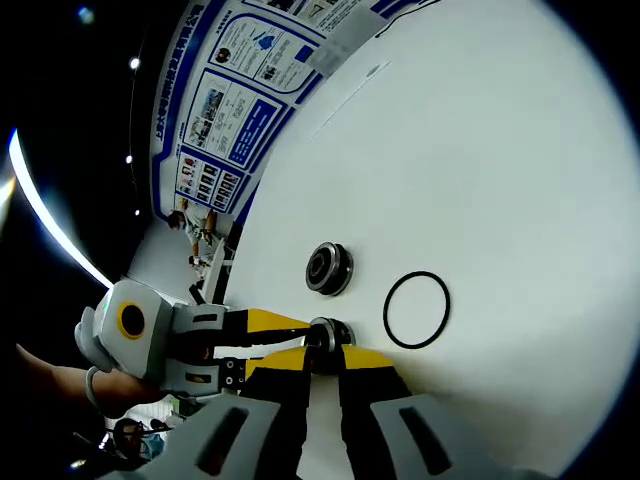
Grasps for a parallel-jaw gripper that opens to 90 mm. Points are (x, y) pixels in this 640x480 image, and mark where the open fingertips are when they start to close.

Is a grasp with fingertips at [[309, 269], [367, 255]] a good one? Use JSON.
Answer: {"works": true}

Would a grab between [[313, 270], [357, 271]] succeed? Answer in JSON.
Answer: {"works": true}

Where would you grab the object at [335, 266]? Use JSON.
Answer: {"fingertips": [[307, 291], [366, 252]]}

